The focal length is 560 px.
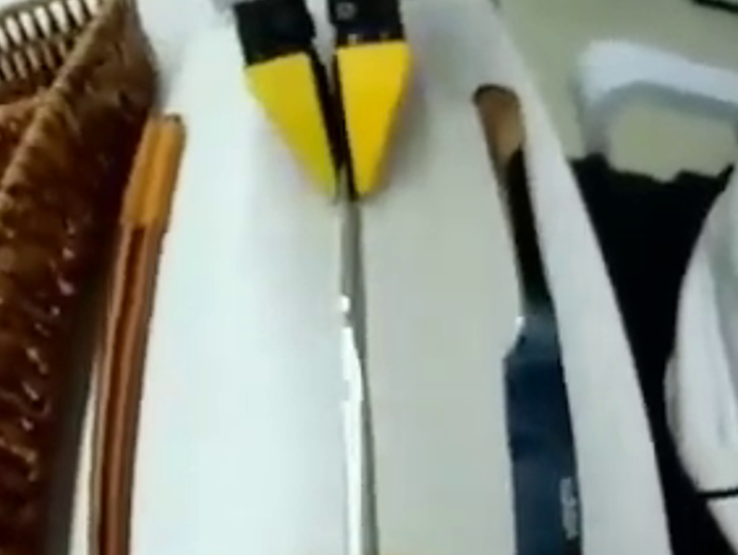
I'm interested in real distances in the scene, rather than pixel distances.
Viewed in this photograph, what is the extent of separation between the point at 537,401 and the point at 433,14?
205 millimetres

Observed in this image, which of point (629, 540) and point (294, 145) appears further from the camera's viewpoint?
point (294, 145)

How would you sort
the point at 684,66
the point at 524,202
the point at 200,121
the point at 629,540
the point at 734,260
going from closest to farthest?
the point at 629,540 < the point at 524,202 < the point at 200,121 < the point at 734,260 < the point at 684,66

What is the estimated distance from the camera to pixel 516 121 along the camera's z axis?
0.675ft

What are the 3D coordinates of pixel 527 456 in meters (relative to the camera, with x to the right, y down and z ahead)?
(0.041, 0.045, 0.132)

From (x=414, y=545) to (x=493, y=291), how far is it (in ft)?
0.252

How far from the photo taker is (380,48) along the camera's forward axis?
0.503 feet

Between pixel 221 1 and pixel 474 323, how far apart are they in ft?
0.402

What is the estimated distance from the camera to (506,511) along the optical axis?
0.409 ft

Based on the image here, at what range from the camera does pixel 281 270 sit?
0.167m

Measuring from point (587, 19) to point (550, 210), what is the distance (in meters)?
1.858

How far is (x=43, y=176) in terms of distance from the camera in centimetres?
14.0

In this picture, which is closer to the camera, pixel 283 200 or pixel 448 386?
pixel 448 386

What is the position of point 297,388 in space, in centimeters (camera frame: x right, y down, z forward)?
(-1.9, 3.0, 14.5)

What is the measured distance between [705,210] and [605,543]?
301mm

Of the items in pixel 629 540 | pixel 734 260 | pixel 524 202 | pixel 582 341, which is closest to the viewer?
pixel 629 540

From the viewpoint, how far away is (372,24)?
15.2 cm

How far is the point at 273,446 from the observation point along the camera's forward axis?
0.135 m

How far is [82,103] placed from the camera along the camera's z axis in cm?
16.3

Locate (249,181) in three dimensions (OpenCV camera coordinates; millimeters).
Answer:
(-41, -34, 190)

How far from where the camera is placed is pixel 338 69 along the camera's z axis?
0.519ft

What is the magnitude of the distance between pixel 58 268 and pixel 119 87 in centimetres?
8.4

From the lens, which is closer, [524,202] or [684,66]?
[524,202]
